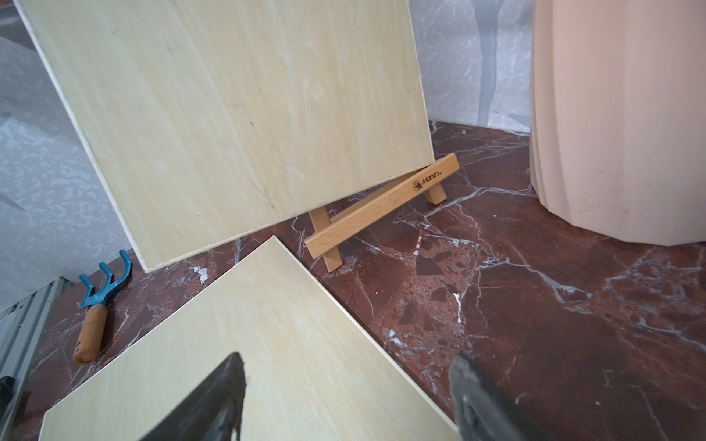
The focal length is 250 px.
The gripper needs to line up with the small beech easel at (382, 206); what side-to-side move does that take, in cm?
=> Right: 3.8cm
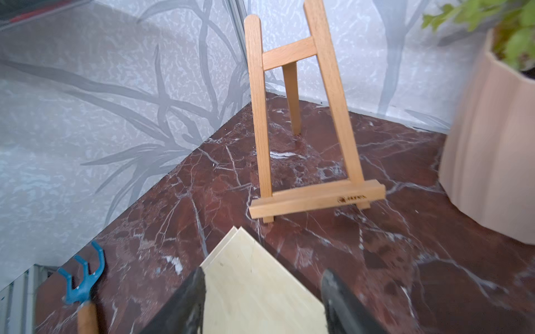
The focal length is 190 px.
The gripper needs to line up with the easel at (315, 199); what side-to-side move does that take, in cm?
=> Right: 7.6cm
